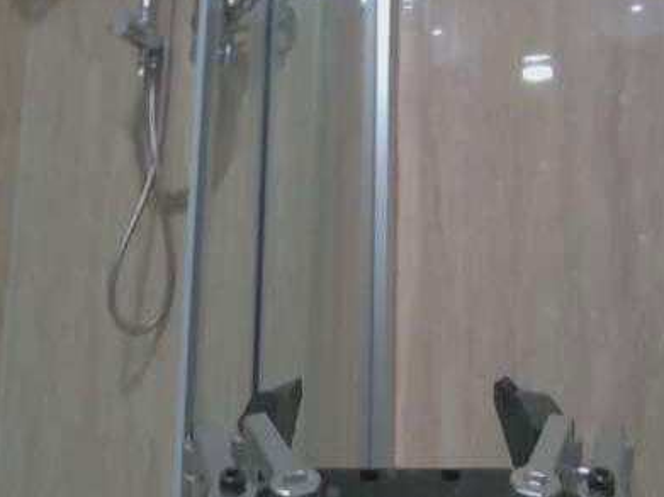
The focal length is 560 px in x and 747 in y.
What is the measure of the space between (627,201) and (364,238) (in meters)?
0.408

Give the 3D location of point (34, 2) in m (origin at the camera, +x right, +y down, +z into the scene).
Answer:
(-0.686, -0.428, 1.318)

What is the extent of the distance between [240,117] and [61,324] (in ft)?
2.644

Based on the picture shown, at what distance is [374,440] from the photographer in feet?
2.923

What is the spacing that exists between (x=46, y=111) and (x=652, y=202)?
122.7 centimetres

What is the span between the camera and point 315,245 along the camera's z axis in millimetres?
711

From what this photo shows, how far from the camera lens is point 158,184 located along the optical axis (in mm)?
1126

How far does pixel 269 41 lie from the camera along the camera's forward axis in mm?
603

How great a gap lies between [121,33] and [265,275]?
690mm

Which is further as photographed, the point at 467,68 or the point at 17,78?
the point at 17,78

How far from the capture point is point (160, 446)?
42.32 inches

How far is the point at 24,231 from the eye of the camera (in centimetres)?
125.5

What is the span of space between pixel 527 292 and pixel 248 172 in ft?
1.594

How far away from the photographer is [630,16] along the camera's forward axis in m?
0.824

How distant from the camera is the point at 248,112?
1.890 feet

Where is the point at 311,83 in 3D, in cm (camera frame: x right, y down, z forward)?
(-2.6, -15.8, 70.5)

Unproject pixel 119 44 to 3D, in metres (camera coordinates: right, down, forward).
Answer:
(-0.453, -0.328, 1.208)

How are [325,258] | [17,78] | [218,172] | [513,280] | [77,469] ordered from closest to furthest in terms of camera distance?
[218,172] < [325,258] < [513,280] < [77,469] < [17,78]

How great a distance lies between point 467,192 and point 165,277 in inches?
23.48

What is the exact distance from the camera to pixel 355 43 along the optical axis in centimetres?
89.5

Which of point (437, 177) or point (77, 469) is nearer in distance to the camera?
point (437, 177)

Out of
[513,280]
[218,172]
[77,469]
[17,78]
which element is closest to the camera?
[218,172]

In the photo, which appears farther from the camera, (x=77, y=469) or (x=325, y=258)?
(x=77, y=469)
